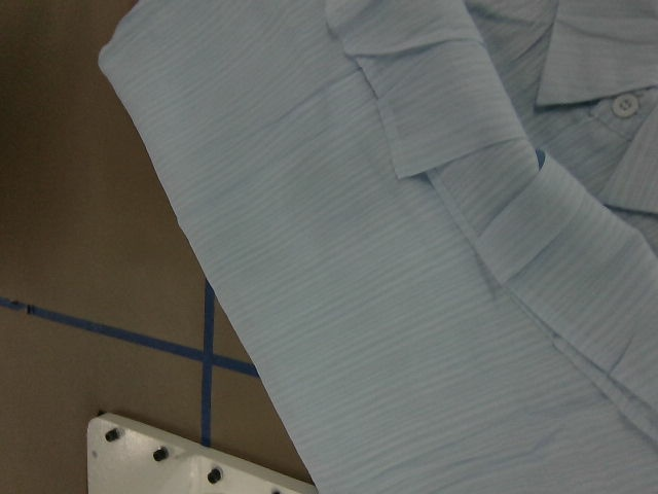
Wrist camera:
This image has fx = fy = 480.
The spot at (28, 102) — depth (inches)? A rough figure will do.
18in.
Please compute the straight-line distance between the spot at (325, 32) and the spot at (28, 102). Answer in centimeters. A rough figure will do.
32cm.
